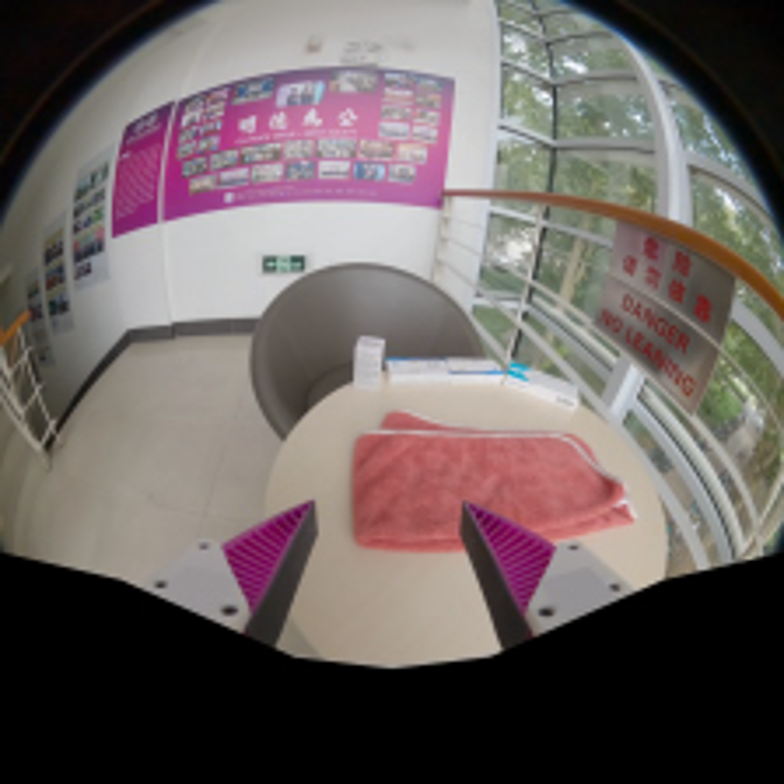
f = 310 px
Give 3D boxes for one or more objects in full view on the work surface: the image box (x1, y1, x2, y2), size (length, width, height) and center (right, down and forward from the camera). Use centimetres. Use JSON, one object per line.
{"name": "red towel", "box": [354, 413, 634, 553], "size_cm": [36.3, 18.3, 3.0], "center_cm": [13.6, 10.7, 34.9]}

